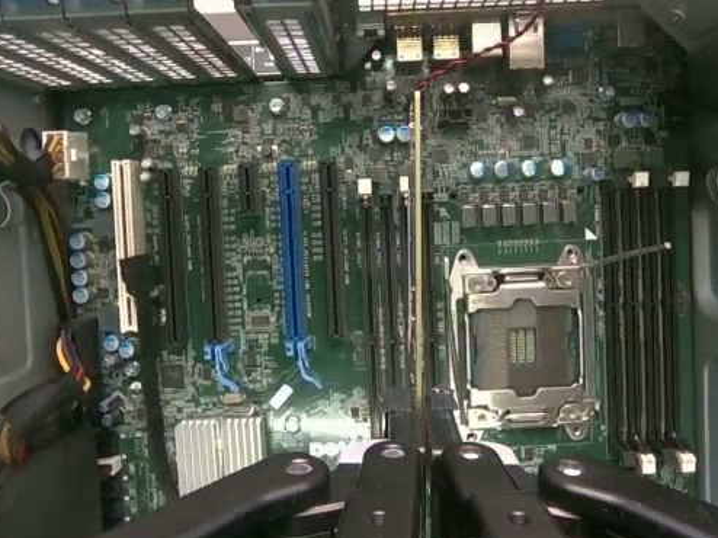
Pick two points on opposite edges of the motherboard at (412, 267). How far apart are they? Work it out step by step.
Actual size: about 31.8 cm
Opposite edges: (74, 285), (688, 253)
Size in pixels = sqrt((688 - 74)^2 + (285 - 253)^2) = 615 px
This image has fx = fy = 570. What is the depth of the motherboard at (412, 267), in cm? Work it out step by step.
Depth = focal length * actual size / size in pixels = 570 * 31.8 / 615 = 29.5 cm
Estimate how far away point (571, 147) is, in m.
0.298
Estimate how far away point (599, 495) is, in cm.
9.4
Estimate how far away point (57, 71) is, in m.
0.257
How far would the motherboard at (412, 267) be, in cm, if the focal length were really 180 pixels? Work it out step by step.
Depth = focal length * actual size / size in pixels = 180 * 31.8 / 615 = 9.3 cm
